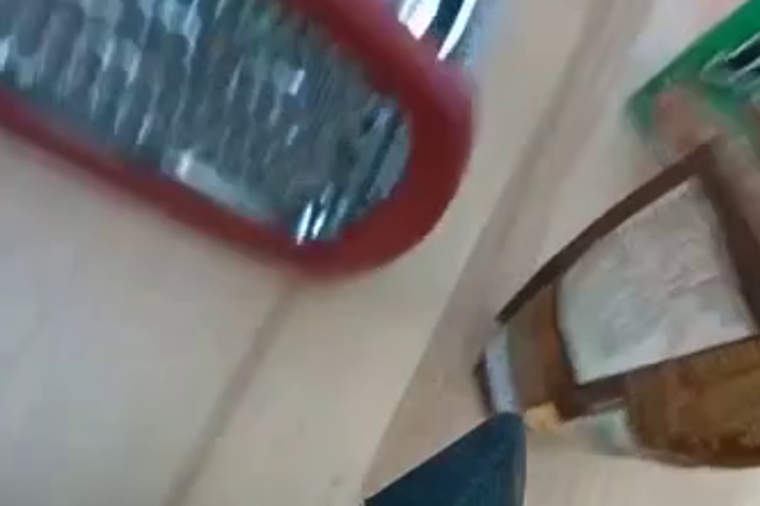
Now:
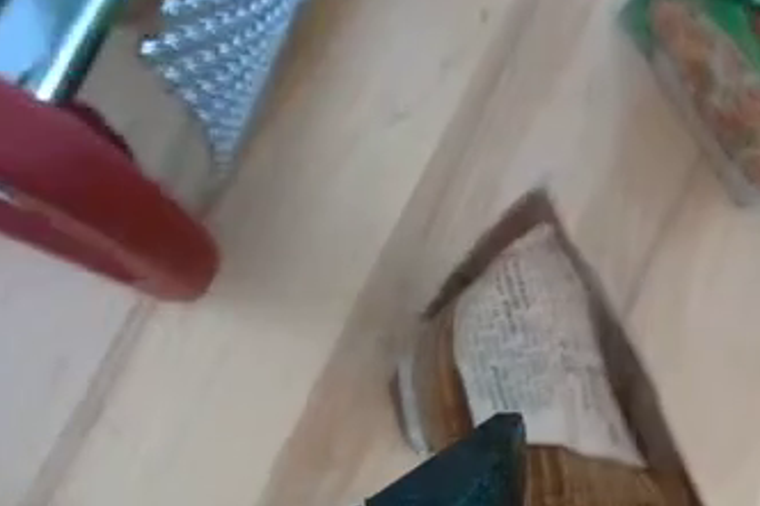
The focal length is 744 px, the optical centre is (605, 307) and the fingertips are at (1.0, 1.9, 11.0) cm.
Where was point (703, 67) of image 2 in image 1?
[695, 138]
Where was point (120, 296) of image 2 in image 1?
[271, 287]
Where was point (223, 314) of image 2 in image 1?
[351, 308]
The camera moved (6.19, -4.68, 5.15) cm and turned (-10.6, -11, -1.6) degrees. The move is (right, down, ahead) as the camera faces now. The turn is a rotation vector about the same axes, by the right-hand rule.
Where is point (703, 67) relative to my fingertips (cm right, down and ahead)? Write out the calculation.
Match in image 1: (695, 138)
Lens distortion: small
Without the rotation = (695, 138) rotated by (10.6, 11, 1.6) degrees = (864, -22)
Shift in x = 864 − 703 = 161 px
Pixels from centre = 864 − 605 = 259 px
Depth = (focal length × move right − pixels from centre × move ahead) ÷ shift = (744 × 6.19 − 259 × 5.15) ÷ 161 = (4605.36 − 1333.85) ÷ 161 = 3271.51 ÷ 161 = 20.3 cm
Right of the camera = (x − centre x) × depth ÷ focal length = (703 − 605) × 20.3 ÷ 744 = 2.7 cm
Down from the camera = (y − centre y) × depth ÷ focal length = (67 − 307) × 20.3 ÷ 744 = -6.5 cm
From the fingertips = (right, down, depth) − fingertips = (2.7, -6.5, 20.3) − (1.0, 1.9, 11.0) = (1.7, -8.4, 9.3) cm
If I closed now, would that point be between the fingertips? no
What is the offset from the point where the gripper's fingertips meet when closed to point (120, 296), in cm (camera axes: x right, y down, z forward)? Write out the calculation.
Match in image 1: (271, 287)
Lens distortion: small
Without the rotation = (271, 287) rotated by (10.6, 11, 1.6) degrees = (428, 145)
Shift in x = 428 − 120 = 308 px
Pixels from centre = 428 − 605 = -177 px
Depth = (focal length × move right − pixels from centre × move ahead) ÷ shift = (744 × 6.19 − (-177) × 5.15) ÷ 308 = (4605.36 − (-911.55)) ÷ 308 = 5516.91 ÷ 308 = 17.9 cm
Right of the camera = (x − centre x) × depth ÷ focal length = (120 − 605) × 17.9 ÷ 744 = -11.7 cm
Down from the camera = (y − centre y) × depth ÷ focal length = (296 − 307) × 17.9 ÷ 744 = -0.3 cm
From the fingertips = (right, down, depth) − fingertips = (-11.7, -0.3, 17.9) − (1.0, 1.9, 11.0) = (-12.7, -2.2, 6.9) cm
If I closed now, would that point be between the fingertips? no
